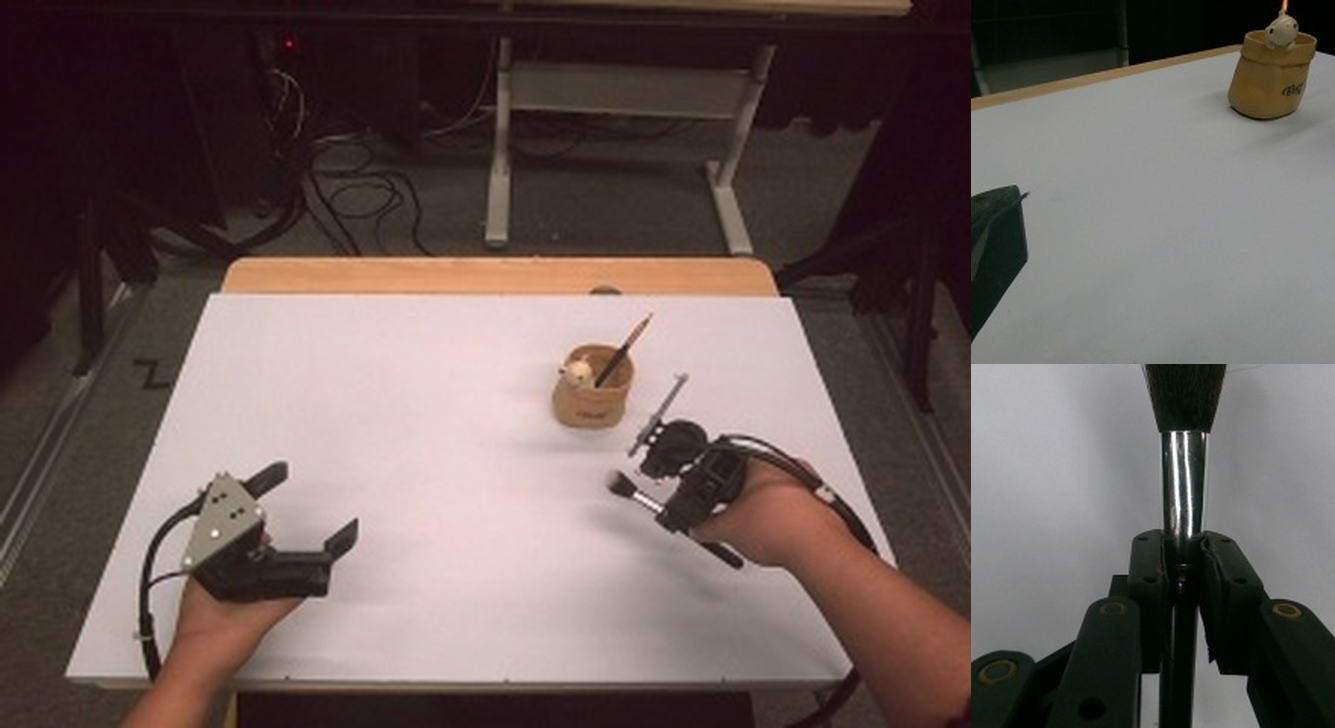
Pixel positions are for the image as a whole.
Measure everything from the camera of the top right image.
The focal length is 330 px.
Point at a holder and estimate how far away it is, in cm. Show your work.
Position in the image: (1270, 81)
Opposite edges: (1237, 64), (1304, 83)
Apparent size = √((1304 - 1237)² + (83 - 64)²) = 70 px
Actual size ≈ 7.3 cm
Distance from the camera = focal length · actual size / apparent size = 330 · 7.3 / 70 = 34.4 cm
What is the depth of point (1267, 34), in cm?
30.6
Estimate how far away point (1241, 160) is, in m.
0.291
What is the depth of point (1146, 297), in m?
0.176
